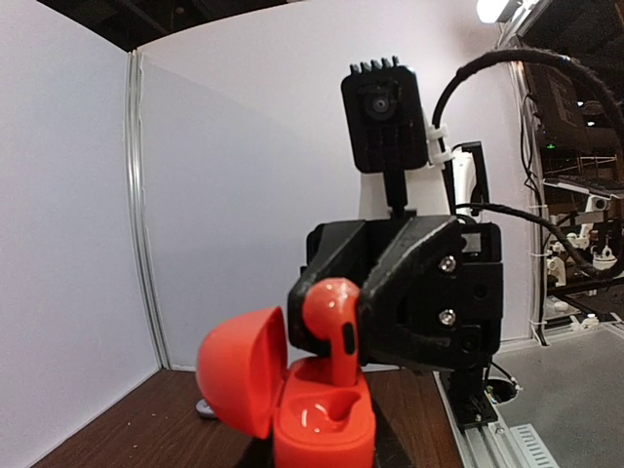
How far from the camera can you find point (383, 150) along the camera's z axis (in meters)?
0.147

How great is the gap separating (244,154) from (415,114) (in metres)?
0.702

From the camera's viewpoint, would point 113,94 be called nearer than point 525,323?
No

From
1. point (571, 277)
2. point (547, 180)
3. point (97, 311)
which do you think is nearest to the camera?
point (547, 180)

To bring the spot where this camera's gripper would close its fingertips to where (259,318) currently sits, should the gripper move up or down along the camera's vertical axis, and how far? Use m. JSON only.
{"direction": "up", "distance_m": 0.036}

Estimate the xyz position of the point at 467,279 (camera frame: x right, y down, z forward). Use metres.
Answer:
(0.064, 0.016, 0.132)

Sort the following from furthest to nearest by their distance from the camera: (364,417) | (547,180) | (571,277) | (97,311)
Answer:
1. (571,277)
2. (97,311)
3. (547,180)
4. (364,417)

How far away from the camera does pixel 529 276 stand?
26.60 inches

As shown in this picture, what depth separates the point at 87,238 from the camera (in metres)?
0.646

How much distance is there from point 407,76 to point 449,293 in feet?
0.320

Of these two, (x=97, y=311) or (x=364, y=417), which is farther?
(x=97, y=311)

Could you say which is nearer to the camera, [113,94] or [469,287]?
[469,287]

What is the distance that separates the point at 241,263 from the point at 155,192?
0.327 meters

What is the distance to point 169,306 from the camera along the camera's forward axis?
85.0 centimetres

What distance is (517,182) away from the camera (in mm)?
663

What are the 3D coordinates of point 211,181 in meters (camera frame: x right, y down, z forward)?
(-0.280, -0.158, 0.799)

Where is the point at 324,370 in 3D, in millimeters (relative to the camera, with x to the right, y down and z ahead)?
(1, 33, 81)

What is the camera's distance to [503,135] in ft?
2.162

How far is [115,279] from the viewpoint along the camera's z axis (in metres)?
0.733

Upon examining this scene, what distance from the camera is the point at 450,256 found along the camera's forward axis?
125mm

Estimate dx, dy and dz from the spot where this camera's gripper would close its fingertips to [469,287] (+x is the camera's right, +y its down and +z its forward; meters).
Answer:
(0.064, -0.034, 0.039)

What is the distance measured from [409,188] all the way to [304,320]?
10.2 centimetres

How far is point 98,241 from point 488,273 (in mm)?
833

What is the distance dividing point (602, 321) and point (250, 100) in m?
1.104

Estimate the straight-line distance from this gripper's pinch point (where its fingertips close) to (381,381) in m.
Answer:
0.625

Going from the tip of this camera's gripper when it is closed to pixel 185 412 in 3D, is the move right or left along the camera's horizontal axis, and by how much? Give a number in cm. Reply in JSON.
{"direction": "left", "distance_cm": 27.8}

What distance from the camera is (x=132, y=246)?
817 millimetres
